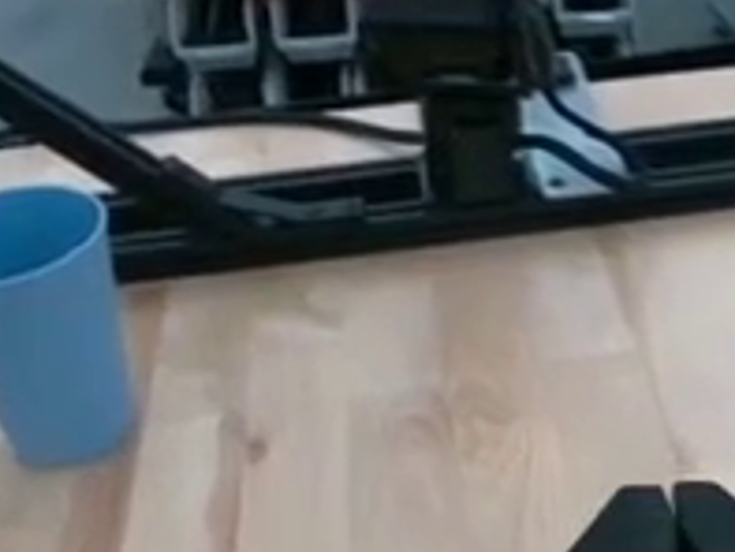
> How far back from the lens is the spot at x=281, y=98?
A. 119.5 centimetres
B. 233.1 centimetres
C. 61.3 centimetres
B
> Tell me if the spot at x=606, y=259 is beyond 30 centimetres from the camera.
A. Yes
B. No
A
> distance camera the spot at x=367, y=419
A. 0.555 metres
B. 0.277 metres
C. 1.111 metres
A
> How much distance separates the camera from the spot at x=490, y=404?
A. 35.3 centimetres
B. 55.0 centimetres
B
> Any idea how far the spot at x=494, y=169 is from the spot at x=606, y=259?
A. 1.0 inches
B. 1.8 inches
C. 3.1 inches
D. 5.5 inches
C
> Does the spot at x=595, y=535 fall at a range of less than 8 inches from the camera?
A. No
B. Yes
B
